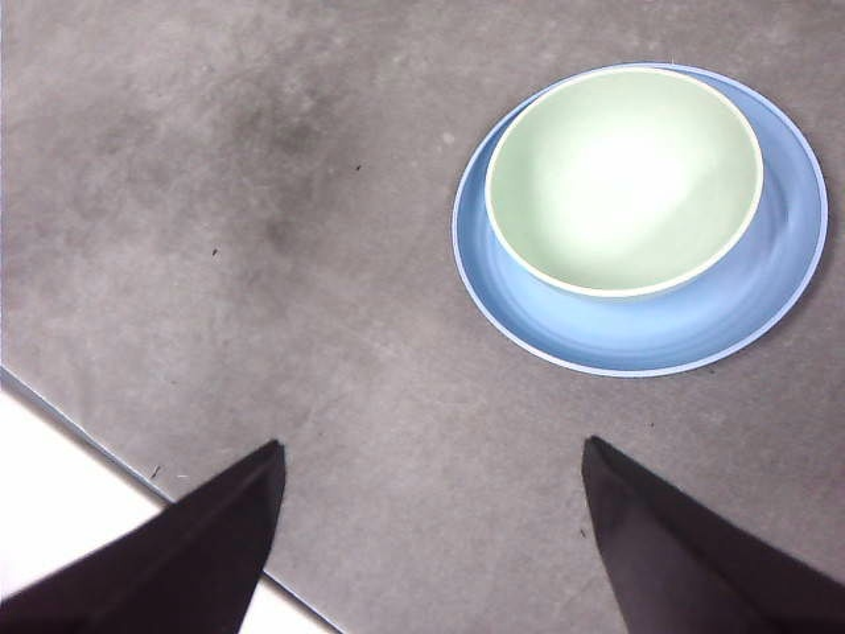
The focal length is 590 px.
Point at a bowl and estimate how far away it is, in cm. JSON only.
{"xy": [623, 178], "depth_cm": 37.6}
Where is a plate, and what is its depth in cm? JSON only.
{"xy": [634, 337], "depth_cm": 33.3}
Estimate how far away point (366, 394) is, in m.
0.366
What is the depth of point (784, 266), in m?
0.315
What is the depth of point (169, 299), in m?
0.435
